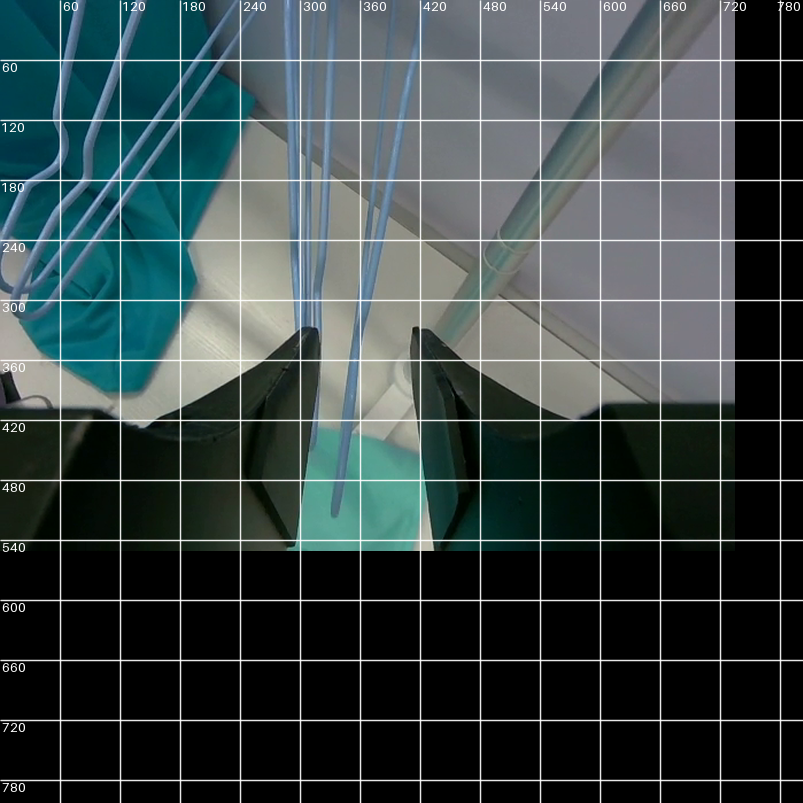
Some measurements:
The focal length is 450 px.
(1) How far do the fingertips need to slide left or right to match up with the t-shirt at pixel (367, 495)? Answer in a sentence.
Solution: I need to move sideways to line up with the t-shirt at pixel (367, 495), and the move is 0.004 m to the right.
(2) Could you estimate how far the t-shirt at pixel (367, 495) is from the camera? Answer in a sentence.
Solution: The depth of the t-shirt at pixel (367, 495) is 0.408 m.
